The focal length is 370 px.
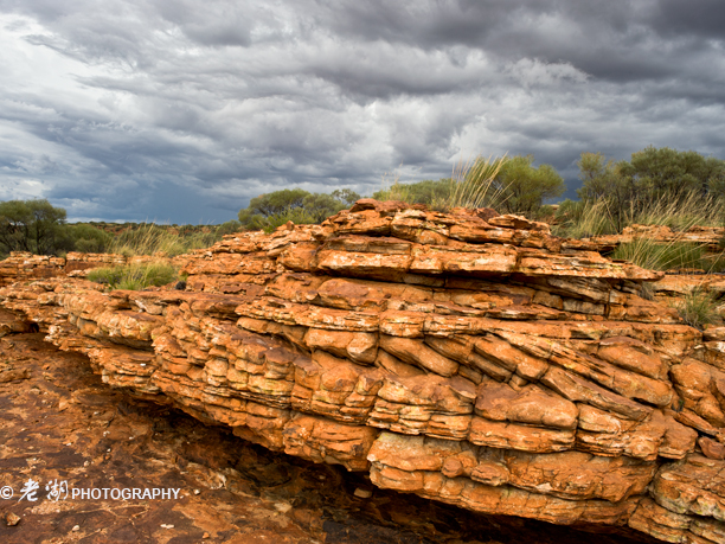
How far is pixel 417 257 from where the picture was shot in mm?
5370

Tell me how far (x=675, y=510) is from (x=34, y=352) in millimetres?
14035

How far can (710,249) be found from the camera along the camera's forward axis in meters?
8.77

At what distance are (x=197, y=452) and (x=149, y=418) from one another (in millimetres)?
1463

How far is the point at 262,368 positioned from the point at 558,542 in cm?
467

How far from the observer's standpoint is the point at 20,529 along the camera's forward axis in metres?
4.43

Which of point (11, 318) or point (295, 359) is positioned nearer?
point (295, 359)

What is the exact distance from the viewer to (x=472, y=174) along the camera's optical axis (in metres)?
9.16

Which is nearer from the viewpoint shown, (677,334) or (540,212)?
(677,334)

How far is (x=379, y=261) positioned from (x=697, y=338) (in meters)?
4.61

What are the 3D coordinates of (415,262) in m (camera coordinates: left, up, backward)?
(-0.76, 0.14, -5.34)

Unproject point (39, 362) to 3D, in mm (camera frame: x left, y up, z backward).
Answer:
(8470, -2362, -9635)

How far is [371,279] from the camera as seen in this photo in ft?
19.2

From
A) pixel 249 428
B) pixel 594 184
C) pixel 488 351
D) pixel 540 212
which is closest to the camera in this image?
pixel 488 351

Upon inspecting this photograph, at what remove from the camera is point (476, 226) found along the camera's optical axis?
5.87 meters

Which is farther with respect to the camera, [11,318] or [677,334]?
[11,318]

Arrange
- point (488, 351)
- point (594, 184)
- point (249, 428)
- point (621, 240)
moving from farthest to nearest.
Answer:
point (594, 184) > point (621, 240) > point (249, 428) > point (488, 351)

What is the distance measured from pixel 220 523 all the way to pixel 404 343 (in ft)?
11.0

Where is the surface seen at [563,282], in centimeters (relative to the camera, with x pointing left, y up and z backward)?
(-302, -16, -555)

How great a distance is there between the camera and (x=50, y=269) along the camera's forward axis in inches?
575

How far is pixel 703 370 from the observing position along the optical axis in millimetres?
4852

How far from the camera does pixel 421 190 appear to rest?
16.4 metres

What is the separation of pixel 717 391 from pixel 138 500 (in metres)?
7.80
